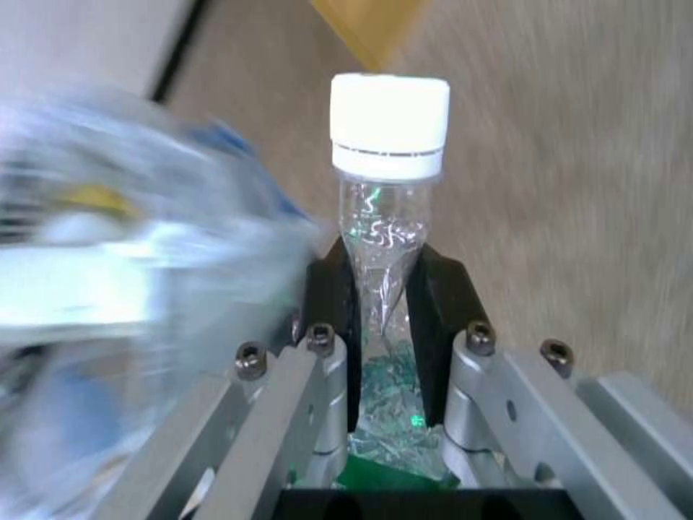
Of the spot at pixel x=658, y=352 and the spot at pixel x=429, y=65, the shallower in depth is the spot at pixel x=658, y=352.
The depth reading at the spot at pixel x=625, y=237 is 13.6 inches.
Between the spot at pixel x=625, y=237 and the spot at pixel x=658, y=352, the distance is 3.4 inches.
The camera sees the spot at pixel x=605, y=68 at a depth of 14.7 inches.
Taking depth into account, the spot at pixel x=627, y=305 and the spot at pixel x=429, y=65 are 13.1 inches apart.
